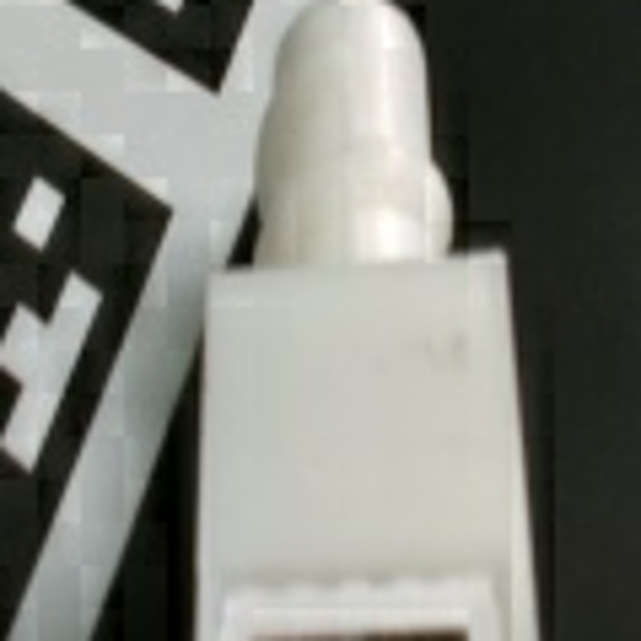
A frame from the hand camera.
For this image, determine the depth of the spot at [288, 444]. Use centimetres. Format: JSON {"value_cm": 7.3}
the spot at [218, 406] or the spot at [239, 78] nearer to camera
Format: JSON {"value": "spot at [218, 406]"}
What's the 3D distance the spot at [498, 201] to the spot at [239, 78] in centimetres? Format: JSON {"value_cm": 4.3}
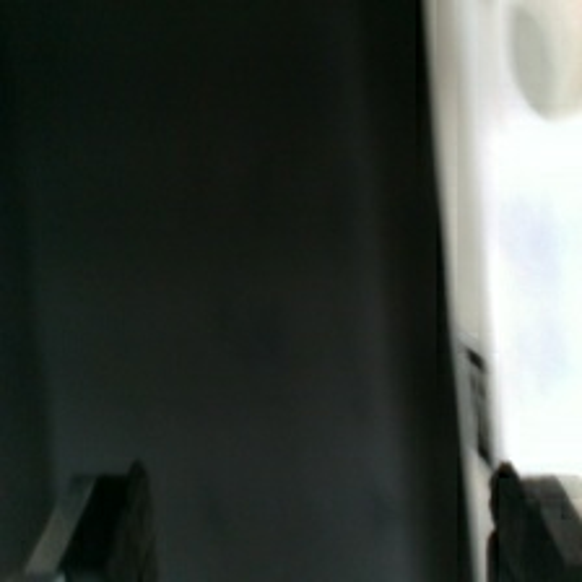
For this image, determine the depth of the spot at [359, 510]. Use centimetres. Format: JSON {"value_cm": 14.8}
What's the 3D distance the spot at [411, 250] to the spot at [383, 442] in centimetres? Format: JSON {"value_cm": 4.0}
